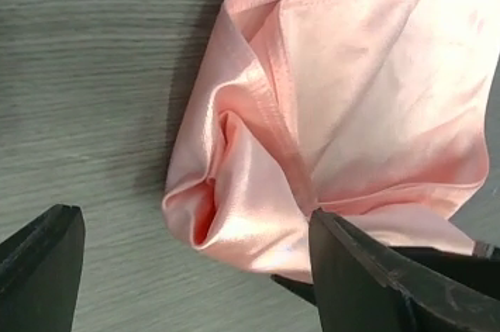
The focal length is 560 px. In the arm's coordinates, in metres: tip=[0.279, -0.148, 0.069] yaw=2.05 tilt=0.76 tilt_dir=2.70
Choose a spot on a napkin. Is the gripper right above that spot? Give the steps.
Napkin: at (348, 107)
Where the gripper would land: (95, 147)
Gap right in the image ≈ 0.136 m
Gap up in the image ≈ -0.016 m, after correcting for the viewing angle (in raw pixels, the point is above the landing spot)
Image right, in the arm's axes = (cos(yaw), sin(yaw)) = (cos(2.05), sin(2.05)) = (-0.461, 0.887)
Image up, in the arm's axes = (-sin(yaw), cos(yaw)) = (-0.887, -0.461)
Move = gap right × image right + gap up × image up = 0.136 × (-0.461, 0.887) + (-0.016) × (-0.887, -0.461) = (-0.049, 0.128) m
New position = tip + move = (0.279, -0.148) + (-0.049, 0.128) = (0.230, -0.020) m
Length of the move = √((-0.049)² + 0.128²) = 0.137 m
Lined up (within 0.02 m)? 0.137 ≥ 0.02, so no
